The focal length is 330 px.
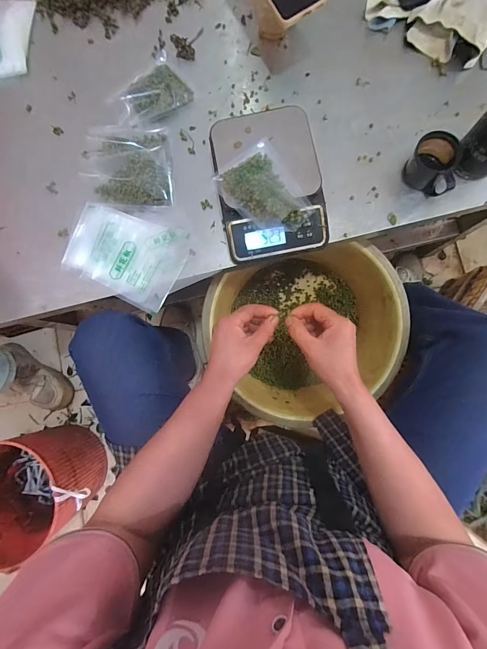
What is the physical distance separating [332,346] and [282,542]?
22.1cm

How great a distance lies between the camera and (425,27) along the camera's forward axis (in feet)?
1.749

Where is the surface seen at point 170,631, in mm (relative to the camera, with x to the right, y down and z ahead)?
(-47, 198, 210)

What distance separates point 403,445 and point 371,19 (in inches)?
26.71

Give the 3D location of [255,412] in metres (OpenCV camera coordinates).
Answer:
(0.022, 0.164, 0.604)

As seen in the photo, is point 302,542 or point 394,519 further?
point 394,519

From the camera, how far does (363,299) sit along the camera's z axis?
2.277 ft

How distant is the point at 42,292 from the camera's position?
1.760 ft

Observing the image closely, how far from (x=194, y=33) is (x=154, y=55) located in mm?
79

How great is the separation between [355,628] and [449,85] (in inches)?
28.67

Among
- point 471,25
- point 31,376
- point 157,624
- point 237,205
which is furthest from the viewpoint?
point 31,376

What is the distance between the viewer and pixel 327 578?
23.7cm

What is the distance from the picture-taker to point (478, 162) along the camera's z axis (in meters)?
0.477

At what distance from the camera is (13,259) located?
0.536 meters

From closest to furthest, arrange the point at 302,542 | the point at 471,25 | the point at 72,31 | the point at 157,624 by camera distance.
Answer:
the point at 157,624 → the point at 302,542 → the point at 471,25 → the point at 72,31

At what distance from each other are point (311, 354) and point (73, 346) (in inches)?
13.54

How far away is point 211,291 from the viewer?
59.6 cm

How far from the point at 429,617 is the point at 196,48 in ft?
2.609

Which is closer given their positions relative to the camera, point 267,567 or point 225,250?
point 267,567

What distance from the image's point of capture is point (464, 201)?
50.6cm

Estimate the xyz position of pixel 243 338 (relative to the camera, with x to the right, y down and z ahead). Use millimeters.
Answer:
(0, 18, 420)

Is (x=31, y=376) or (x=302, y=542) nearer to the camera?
(x=302, y=542)

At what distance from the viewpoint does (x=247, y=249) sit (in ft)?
1.632
